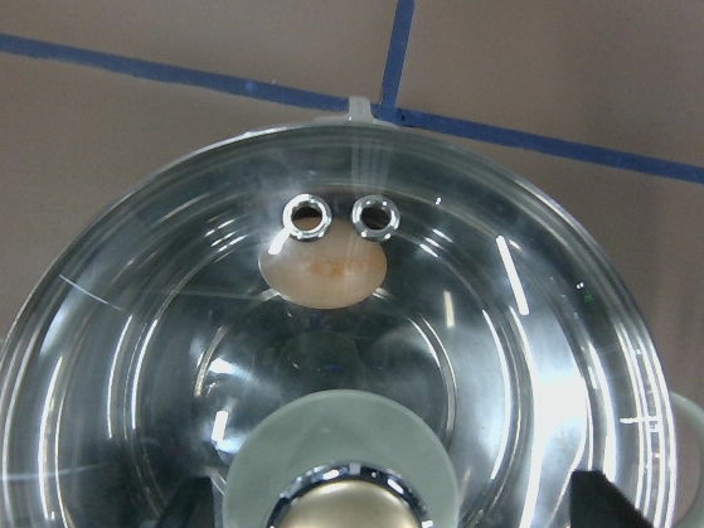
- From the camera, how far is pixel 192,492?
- ~0.134 meters.
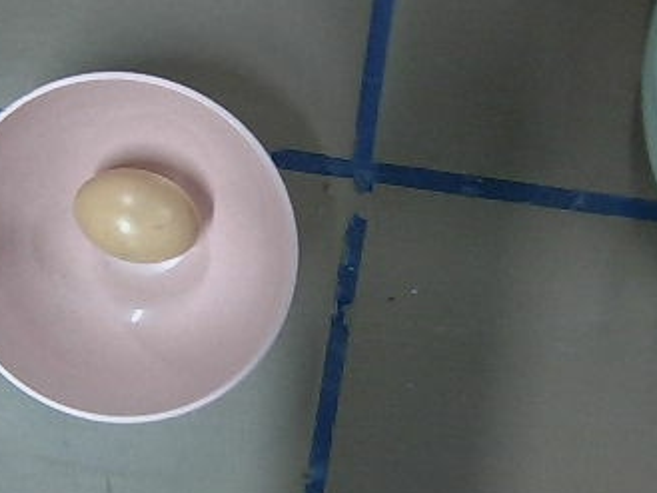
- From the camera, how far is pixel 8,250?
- ~0.389 meters.
